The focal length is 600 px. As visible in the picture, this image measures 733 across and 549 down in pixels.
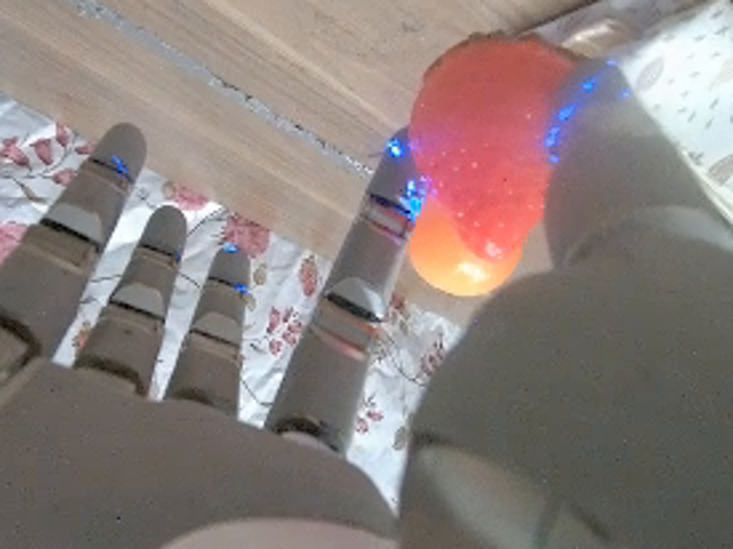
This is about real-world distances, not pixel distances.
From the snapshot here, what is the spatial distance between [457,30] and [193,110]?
9.04 inches

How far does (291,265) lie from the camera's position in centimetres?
71.5

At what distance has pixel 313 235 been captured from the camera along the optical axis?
664mm

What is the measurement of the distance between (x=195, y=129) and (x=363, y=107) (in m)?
0.17

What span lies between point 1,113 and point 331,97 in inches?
13.97

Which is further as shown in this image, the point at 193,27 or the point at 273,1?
the point at 193,27

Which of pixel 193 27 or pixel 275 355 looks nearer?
pixel 193 27

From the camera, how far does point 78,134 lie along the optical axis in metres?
0.55

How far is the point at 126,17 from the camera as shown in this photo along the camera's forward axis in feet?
1.07

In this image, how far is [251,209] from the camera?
0.64 meters

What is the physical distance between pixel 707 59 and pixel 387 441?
0.62 metres

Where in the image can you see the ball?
(486,163)

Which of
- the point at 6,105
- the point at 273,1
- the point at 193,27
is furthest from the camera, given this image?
the point at 6,105

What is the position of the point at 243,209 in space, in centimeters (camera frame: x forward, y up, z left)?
(64.7, 6.7, 13.9)

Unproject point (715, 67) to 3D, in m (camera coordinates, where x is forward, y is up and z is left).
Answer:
(0.232, 0.067, -0.118)

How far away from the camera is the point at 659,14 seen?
0.23 metres

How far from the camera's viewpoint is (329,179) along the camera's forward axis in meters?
0.49

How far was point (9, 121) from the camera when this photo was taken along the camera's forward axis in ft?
1.68
